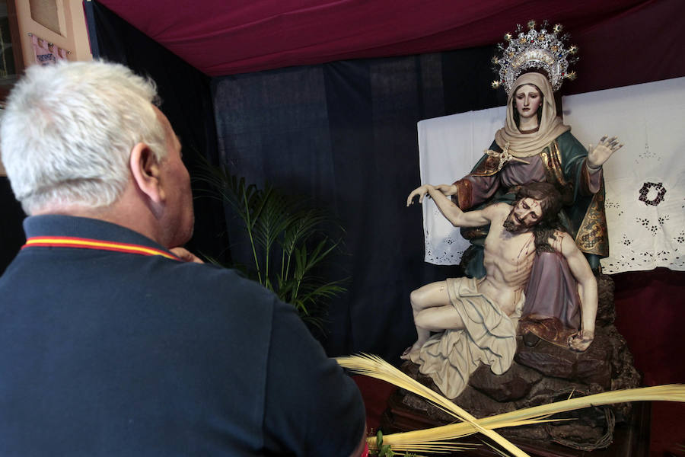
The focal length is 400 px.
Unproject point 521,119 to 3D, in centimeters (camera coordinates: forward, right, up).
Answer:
(215, 97, 59)

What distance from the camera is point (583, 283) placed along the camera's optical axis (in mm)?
1963

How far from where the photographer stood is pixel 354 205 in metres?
3.19

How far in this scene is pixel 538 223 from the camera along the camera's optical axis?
1.99 metres

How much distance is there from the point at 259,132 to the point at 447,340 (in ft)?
7.21

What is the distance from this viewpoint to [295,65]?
123 inches

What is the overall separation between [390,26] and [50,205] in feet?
7.60

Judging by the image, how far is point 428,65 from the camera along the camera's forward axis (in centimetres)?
290

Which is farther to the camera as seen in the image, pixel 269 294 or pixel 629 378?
pixel 629 378

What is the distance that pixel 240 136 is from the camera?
132 inches

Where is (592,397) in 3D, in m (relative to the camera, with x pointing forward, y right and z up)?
(1.73, 1.09, -0.74)

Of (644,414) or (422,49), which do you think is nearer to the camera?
(644,414)

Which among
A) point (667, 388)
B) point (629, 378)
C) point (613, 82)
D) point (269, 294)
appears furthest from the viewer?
point (613, 82)

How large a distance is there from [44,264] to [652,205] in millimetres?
2827

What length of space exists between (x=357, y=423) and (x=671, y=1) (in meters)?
2.92

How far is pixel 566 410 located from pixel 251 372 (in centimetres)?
184

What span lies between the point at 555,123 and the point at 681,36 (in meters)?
1.01

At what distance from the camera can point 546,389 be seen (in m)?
1.91

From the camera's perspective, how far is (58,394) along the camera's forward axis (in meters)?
0.51

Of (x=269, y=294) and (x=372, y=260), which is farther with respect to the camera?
(x=372, y=260)

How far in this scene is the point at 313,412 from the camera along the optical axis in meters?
0.59

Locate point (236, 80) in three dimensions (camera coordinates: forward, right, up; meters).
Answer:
(3.27, -0.87, 1.22)

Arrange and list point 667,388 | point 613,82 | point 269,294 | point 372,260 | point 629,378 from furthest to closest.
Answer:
point 372,260, point 613,82, point 629,378, point 667,388, point 269,294
